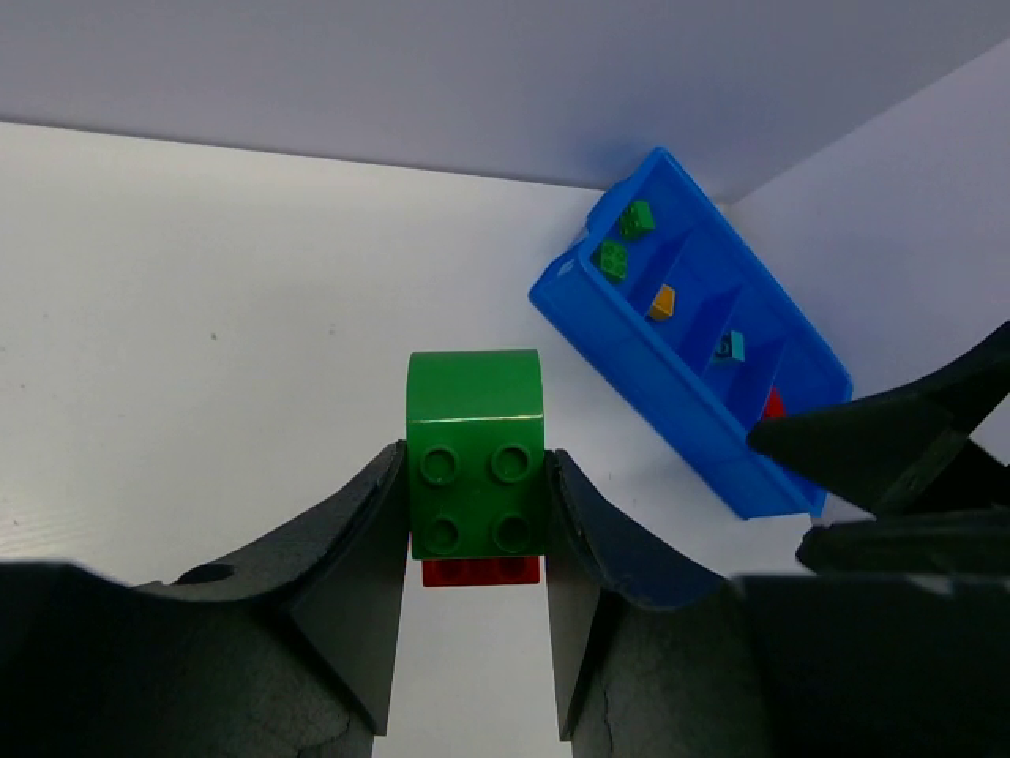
- What's the real length of the green brick at [475, 403], longest dimension in cm? Return JSON.
- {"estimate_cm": 4.8}
- gripper aperture needed for the green brick at [475, 403] in cm? Return JSON.
- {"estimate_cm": 3.1}
- What's the depth to the green brick at [475, 403] in cm? Return JSON.
- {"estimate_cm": 14.1}
